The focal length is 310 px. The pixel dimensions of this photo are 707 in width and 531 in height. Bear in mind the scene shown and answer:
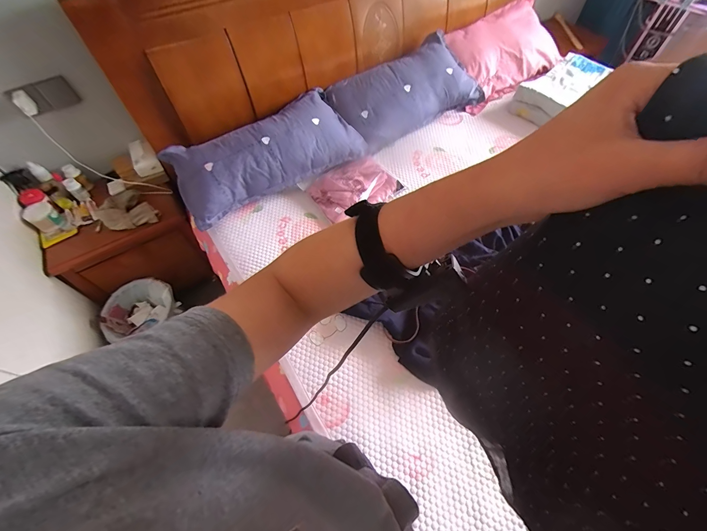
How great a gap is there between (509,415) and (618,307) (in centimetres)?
18.5

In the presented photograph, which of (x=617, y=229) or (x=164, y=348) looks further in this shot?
(x=164, y=348)

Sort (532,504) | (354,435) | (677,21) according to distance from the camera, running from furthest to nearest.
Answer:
(677,21), (354,435), (532,504)

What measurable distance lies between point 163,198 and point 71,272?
41.9 centimetres

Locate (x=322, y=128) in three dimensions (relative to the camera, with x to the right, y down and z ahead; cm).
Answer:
(-11.6, -51.4, 117.1)

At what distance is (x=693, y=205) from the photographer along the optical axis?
138mm

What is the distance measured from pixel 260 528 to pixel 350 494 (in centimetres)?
12.0

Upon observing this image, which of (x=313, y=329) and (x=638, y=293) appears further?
(x=313, y=329)

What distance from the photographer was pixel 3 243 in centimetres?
97.4

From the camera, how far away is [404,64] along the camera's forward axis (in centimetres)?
132.9

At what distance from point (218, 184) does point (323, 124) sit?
1.471ft

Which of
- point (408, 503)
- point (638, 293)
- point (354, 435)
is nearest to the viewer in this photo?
point (638, 293)

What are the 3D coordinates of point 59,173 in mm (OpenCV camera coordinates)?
(-1122, -351, 1188)

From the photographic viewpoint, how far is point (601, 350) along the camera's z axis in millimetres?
181

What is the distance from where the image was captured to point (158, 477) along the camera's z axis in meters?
0.17

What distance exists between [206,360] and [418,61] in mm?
1508

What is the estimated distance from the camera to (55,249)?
112.1 centimetres

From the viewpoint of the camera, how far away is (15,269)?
102.1 centimetres

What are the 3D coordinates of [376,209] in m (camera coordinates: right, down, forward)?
(0.017, -0.043, 0.234)

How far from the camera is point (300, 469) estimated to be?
244mm

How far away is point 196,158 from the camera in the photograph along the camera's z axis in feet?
3.57

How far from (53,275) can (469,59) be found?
75.57 inches

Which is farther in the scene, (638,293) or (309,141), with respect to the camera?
(309,141)
